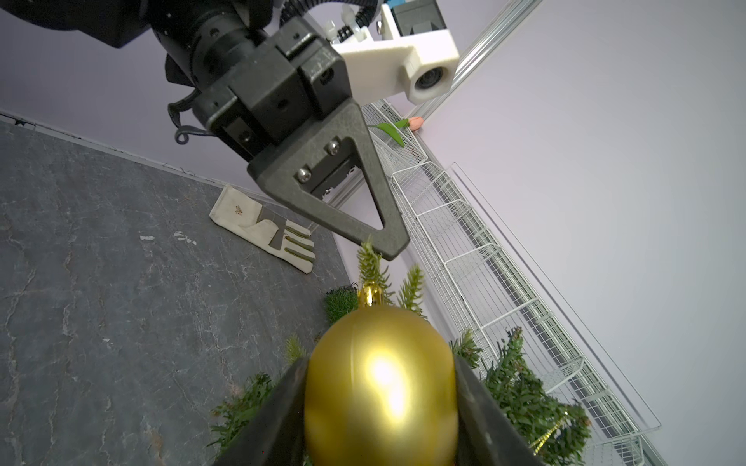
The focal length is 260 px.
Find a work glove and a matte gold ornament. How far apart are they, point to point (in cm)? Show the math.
Work glove: pixel (266, 234), depth ≈ 62.9 cm
Matte gold ornament: pixel (379, 387), depth ≈ 7.2 cm
Difference across the image ≈ 26.3 cm
Depth difference = 62.9 − 7.2 = 55.7 cm
Straight-line distance = √(difference across the image² + depth difference²) = √(26.3² + 55.7²) = 61.6 cm
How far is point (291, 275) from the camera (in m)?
0.62
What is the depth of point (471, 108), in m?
0.68
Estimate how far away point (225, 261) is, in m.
0.51
